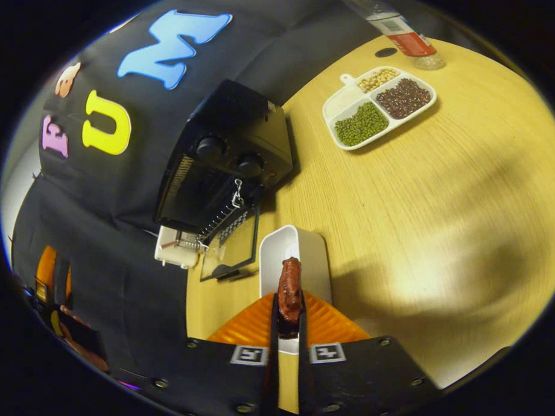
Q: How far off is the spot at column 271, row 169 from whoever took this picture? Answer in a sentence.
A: The distance between the lens and the spot at column 271, row 169 is 29 centimeters.
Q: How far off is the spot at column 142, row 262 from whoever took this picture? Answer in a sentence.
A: The distance between the lens and the spot at column 142, row 262 is 86 centimeters.
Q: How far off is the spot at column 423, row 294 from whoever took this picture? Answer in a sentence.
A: The distance between the lens and the spot at column 423, row 294 is 11 centimeters.
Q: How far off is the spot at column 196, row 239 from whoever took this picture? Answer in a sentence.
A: The distance between the lens and the spot at column 196, row 239 is 64 centimeters.
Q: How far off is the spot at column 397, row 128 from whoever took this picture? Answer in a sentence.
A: The distance between the lens and the spot at column 397, row 128 is 17 centimeters.
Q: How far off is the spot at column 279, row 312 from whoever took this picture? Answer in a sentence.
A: The distance between the lens and the spot at column 279, row 312 is 10 centimeters.
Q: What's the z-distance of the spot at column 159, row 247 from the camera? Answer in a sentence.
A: From where the picture was taken, the spot at column 159, row 247 is about 56 centimeters away.
